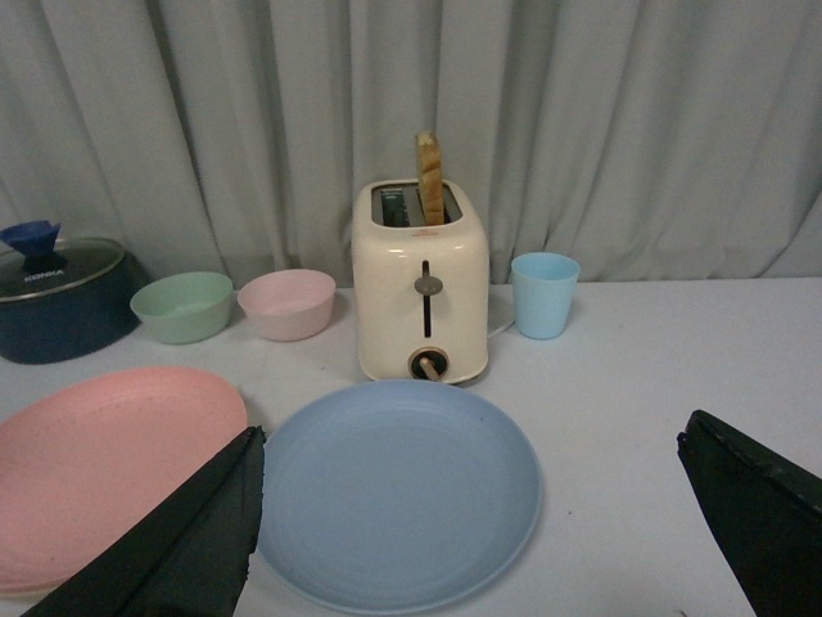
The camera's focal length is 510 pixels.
| the pink bowl seen at 280,301 width, estimated | 11.2 cm |
| true width of the blue cup | 6.4 cm |
| the green bowl seen at 172,324 real width | 11.5 cm |
